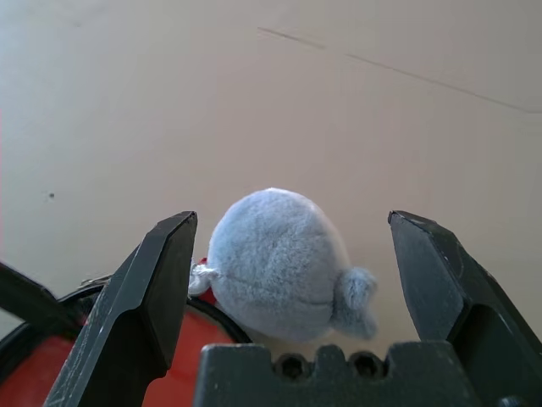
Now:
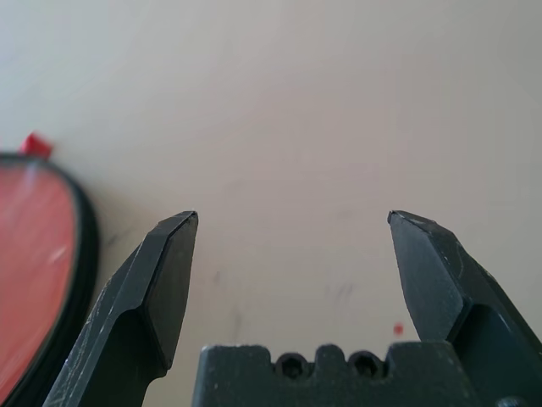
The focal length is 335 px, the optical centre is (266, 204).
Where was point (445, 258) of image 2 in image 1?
on the gripper
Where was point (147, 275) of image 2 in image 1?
on the gripper
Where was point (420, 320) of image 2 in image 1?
on the gripper
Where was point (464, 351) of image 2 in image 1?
on the gripper
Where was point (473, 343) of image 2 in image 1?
on the gripper
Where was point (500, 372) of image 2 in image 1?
on the gripper
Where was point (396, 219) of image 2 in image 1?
on the gripper
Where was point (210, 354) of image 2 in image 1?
on the gripper
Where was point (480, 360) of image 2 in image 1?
on the gripper
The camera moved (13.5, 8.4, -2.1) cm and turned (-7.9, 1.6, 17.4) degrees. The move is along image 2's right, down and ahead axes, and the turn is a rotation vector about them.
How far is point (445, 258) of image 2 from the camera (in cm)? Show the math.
Same point in image 1: it moves with the camera, so can't triangulate
Depth ~ 8.8 cm
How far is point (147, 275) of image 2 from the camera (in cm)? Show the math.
Same point in image 1: it moves with the camera, so can't triangulate
Depth ~ 8.7 cm
